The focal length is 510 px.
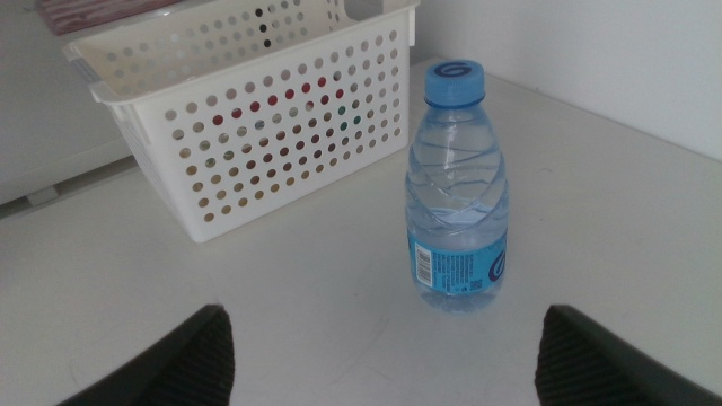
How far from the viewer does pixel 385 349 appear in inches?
12.85

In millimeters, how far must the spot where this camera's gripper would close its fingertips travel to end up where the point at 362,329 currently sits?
228

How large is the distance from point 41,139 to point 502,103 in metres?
0.531

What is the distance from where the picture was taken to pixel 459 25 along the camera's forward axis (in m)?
0.642

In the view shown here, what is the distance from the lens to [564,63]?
54.3cm

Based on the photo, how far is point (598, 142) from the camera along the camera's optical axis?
501 millimetres

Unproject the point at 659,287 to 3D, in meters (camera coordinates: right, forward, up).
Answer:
(0.207, 0.346, -0.055)

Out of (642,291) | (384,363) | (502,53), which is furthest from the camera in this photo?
(502,53)

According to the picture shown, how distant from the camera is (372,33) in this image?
430 mm

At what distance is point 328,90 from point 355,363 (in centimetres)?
22.6

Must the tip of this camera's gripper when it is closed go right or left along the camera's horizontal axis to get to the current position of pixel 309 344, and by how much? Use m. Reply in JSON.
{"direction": "left", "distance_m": 0.037}

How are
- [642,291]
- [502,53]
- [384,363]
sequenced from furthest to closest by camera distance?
[502,53] > [642,291] > [384,363]

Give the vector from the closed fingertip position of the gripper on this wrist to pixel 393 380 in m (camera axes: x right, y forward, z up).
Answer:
(0.016, 0.188, -0.073)

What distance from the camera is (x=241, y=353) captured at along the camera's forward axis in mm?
335

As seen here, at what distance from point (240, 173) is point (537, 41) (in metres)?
0.359

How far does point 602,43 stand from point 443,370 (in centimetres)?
36.9

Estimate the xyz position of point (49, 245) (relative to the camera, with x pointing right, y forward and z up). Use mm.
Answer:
(-271, 455, -35)

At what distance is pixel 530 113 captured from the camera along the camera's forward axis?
0.566m

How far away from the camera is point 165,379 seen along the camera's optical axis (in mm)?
84

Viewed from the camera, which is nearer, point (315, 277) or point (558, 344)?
point (558, 344)

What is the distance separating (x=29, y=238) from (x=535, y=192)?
457 mm

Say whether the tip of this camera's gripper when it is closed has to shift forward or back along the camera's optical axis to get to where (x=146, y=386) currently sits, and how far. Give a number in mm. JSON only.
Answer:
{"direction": "back", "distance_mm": 39}

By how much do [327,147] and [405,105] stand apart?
0.320 ft

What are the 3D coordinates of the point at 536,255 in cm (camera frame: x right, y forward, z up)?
(13.7, 38.3, -3.7)

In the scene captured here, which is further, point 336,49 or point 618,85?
point 618,85

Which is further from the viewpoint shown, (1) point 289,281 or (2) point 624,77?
(2) point 624,77

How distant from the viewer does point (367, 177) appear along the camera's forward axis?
0.495m
